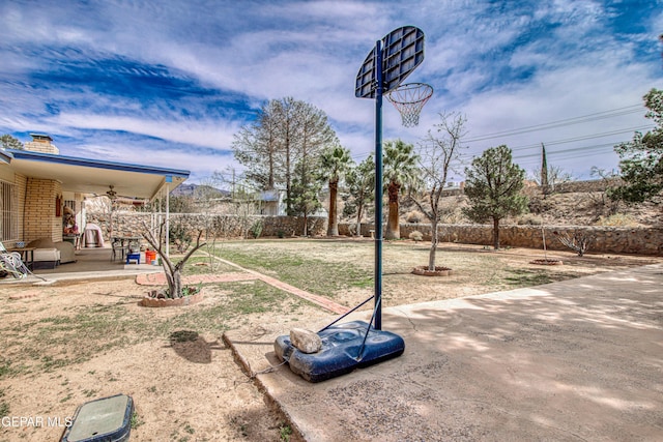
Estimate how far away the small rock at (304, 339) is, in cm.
280.5
